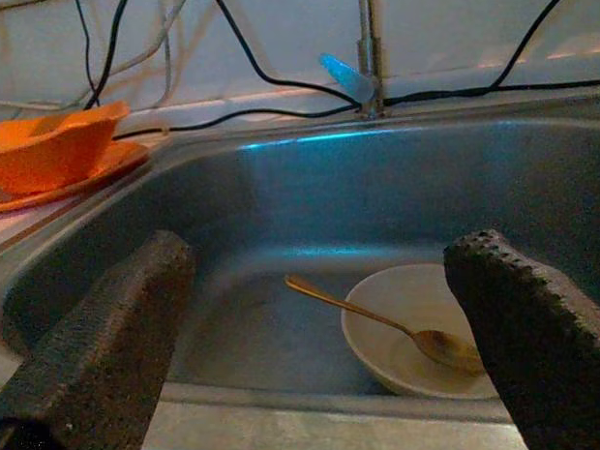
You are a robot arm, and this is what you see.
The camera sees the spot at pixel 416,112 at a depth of 433 millimetres.
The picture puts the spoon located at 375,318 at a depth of 345 millimetres.
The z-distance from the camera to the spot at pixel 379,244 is 468 millimetres.
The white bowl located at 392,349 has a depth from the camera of 343 millimetres.
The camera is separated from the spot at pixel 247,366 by 374 millimetres.
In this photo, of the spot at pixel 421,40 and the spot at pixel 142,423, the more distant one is the spot at pixel 421,40.
